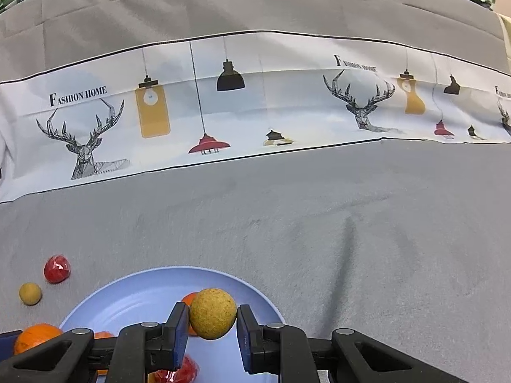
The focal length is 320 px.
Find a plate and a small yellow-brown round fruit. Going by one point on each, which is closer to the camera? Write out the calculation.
Plate: pixel (145, 296), depth ≈ 29.7 cm
Small yellow-brown round fruit: pixel (212, 307), depth ≈ 13.7 cm
Depths: 13.7 < 29.7
Answer: small yellow-brown round fruit
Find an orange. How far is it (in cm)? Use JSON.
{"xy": [37, 334], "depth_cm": 15.3}
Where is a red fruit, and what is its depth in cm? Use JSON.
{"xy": [58, 269], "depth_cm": 33.1}
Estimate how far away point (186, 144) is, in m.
0.61
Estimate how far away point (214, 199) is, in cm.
45.1
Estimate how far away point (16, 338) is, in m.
0.15
